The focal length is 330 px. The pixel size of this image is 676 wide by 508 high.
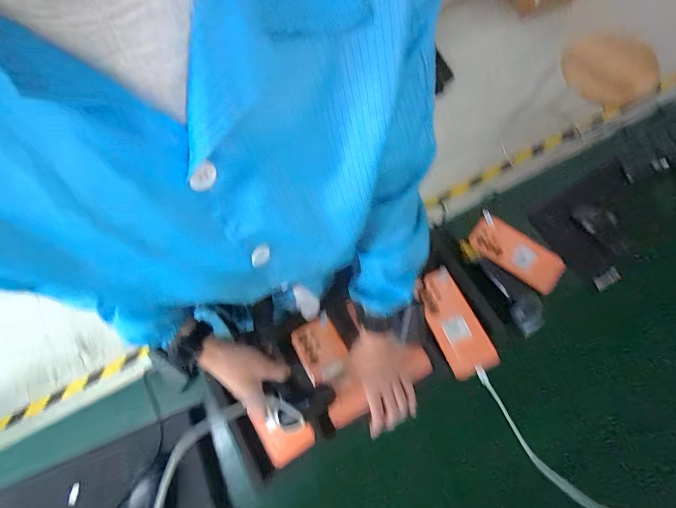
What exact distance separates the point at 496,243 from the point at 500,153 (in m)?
1.044

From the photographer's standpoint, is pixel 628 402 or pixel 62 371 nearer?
pixel 628 402

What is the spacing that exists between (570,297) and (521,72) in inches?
51.63

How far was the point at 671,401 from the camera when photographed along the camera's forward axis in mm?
546

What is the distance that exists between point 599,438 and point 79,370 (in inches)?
68.05

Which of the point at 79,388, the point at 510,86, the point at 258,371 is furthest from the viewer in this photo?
the point at 510,86

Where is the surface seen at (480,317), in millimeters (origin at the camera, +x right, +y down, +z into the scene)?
(249, 111, 573)

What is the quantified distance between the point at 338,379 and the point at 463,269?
0.988 feet

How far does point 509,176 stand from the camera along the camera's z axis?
57.61 inches

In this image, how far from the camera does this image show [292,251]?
1.080 ft

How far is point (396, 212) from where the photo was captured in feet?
1.256

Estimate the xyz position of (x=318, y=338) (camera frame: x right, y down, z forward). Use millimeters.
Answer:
(-36, 151, 585)

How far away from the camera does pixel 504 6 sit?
5.047ft

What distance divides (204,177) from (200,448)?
56.4cm

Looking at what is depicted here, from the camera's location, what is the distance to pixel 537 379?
2.420 feet

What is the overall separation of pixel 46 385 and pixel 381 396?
1.536 meters

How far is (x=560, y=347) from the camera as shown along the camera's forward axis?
70.2cm

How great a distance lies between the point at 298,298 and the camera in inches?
19.79

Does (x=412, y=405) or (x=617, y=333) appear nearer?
(x=412, y=405)

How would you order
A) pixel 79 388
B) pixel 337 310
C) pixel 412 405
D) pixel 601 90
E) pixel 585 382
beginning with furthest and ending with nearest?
pixel 79 388
pixel 601 90
pixel 585 382
pixel 337 310
pixel 412 405

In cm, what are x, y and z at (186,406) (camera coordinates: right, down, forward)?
(-27.4, 27.5, 59.3)

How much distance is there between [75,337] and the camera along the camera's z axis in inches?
53.58

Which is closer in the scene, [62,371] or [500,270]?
[500,270]
